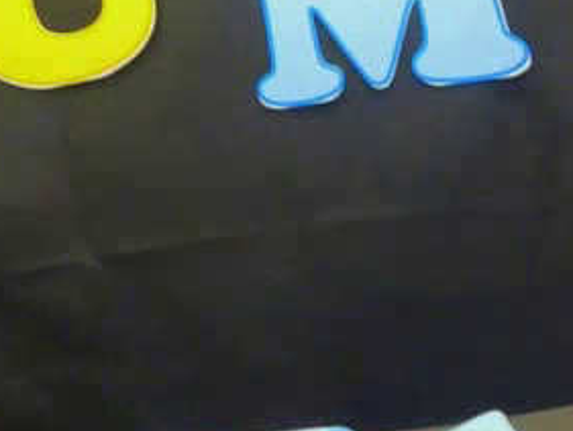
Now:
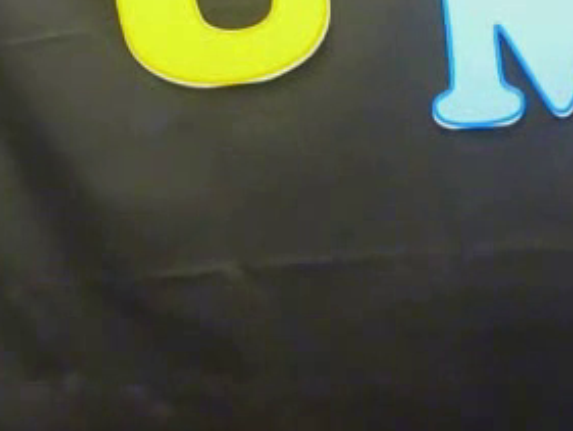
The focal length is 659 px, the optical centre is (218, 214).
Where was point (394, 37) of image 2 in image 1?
[220, 27]
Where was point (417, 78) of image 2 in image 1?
[243, 64]
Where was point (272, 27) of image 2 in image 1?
[103, 27]
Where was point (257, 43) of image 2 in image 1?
[91, 44]
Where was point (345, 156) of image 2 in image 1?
[176, 143]
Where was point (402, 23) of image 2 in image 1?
[227, 14]
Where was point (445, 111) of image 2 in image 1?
[269, 93]
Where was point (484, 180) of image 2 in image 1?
[313, 156]
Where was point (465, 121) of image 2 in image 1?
[289, 101]
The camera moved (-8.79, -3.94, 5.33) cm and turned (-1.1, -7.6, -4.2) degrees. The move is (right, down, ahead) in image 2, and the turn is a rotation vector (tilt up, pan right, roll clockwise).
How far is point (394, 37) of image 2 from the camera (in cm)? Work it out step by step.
Same point in image 1: (220, 27)
Lens distortion: too large to triangulate
Depth ≈ 73.4 cm
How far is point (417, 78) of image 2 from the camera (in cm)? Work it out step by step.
Same point in image 1: (243, 64)
Lens distortion: too large to triangulate
Depth ≈ 73.9 cm
